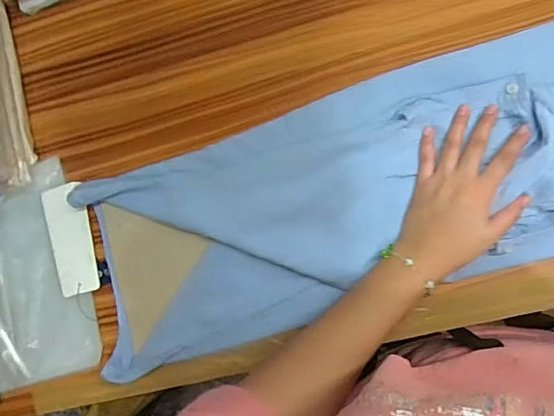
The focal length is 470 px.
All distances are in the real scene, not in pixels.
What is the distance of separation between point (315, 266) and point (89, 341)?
0.860 ft

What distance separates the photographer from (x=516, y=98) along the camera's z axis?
0.41m

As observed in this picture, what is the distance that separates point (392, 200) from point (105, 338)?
341 mm

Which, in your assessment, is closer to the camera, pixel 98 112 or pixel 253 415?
pixel 253 415

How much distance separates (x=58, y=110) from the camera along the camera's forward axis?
584mm

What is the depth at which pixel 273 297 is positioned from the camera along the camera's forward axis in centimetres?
47.9

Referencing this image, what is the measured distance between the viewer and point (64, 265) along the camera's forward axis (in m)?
0.56

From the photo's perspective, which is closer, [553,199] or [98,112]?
[553,199]

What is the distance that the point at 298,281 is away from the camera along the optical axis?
47.2cm

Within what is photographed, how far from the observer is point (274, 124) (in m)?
0.49

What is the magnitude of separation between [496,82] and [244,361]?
373 mm

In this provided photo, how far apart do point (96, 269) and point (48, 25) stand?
29.1cm

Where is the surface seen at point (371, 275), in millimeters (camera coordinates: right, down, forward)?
(85, 60, 413)

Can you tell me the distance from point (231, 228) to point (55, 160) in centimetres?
23.4

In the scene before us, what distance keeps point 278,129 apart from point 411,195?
15.1 cm

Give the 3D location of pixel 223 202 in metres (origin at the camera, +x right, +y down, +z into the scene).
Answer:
(-0.050, -0.006, 0.480)

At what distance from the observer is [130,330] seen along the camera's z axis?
1.749 feet

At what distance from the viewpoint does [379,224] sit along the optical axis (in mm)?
442

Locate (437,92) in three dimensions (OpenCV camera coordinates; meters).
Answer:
(0.157, -0.112, 0.437)

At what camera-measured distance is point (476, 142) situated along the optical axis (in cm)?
41.6

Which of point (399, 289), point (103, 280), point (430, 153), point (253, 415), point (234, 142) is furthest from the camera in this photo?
point (103, 280)

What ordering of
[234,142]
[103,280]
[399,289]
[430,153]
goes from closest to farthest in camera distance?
1. [399,289]
2. [430,153]
3. [234,142]
4. [103,280]
